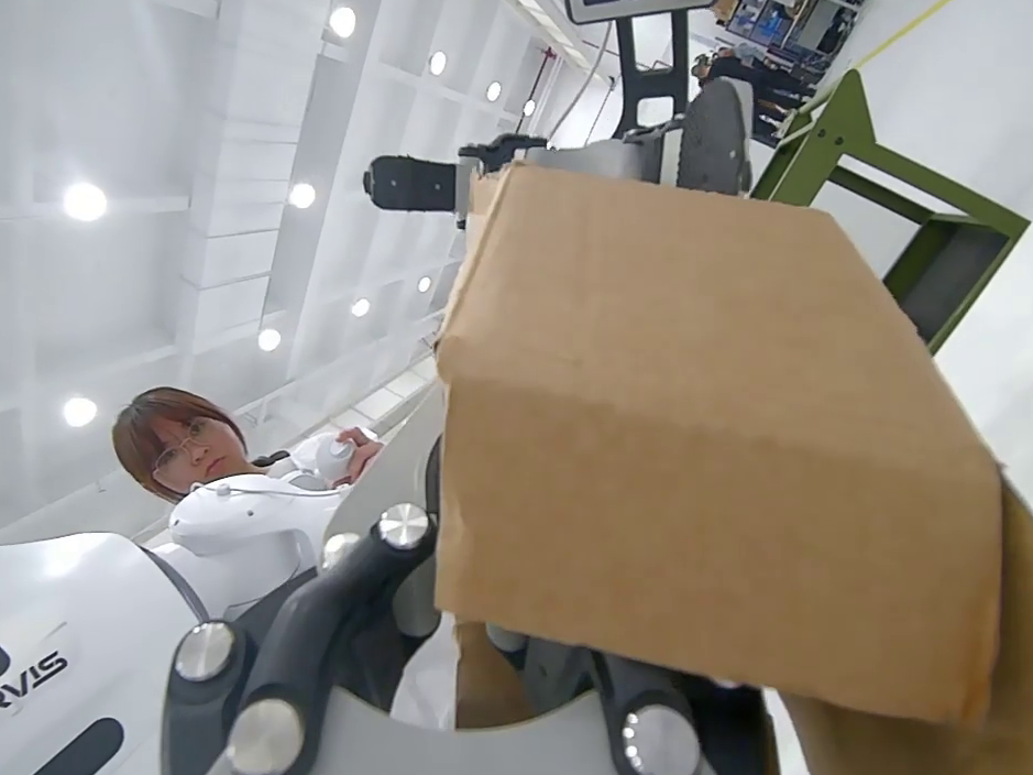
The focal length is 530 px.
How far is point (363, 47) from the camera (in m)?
4.137
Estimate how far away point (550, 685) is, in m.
0.081
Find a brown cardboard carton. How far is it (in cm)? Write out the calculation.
Position in the image: (691, 375)
Edge pixels: (449, 396), (999, 487)
Span in pixels = sqrt((999 - 449)^2 + (487 - 396)^2) = 557 px
Actual span: about 6.8 cm
Distance from the camera = focal length * actual span / span in pixels = 530 * 6.8 / 557 = 6.5 cm
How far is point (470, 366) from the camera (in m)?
0.070
